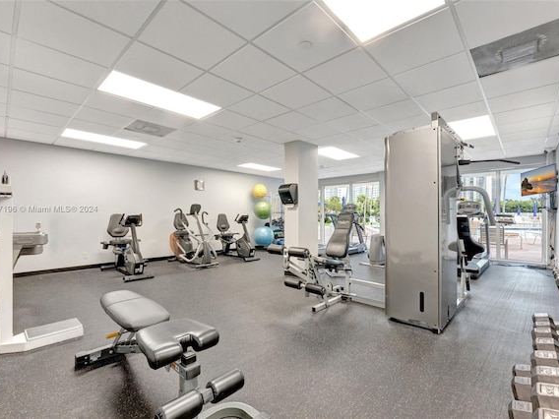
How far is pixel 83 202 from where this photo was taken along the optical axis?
19.8ft

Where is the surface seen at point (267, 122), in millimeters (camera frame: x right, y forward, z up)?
(-187, 4214, 1382)

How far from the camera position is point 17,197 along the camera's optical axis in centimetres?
529

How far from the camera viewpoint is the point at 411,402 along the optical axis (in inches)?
66.0

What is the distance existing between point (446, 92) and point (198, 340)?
3.61 metres

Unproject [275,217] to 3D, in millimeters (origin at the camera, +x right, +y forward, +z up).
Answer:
(-150, 10149, -325)

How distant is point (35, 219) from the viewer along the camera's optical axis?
17.9ft

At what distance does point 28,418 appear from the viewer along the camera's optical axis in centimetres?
164

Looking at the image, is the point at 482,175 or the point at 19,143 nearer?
the point at 19,143

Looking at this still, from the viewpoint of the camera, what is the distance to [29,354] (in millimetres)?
2402

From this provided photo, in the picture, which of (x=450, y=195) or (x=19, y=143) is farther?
(x=19, y=143)

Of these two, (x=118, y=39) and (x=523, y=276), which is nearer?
(x=118, y=39)

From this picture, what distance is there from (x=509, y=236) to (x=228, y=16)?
8.46m

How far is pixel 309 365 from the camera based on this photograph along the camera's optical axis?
2.13 metres

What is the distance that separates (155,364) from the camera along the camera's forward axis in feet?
3.82

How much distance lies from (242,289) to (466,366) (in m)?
3.11

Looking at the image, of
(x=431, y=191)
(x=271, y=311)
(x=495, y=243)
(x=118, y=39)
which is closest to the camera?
(x=118, y=39)

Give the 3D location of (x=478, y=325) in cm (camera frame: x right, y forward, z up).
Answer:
(220, 286, -127)

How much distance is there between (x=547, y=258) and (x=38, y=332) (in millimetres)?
9097

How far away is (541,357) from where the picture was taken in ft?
2.97

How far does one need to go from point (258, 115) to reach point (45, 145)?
4790mm

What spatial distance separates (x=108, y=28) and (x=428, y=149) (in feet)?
10.0

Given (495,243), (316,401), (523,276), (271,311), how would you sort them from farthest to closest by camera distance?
(495,243) > (523,276) > (271,311) > (316,401)
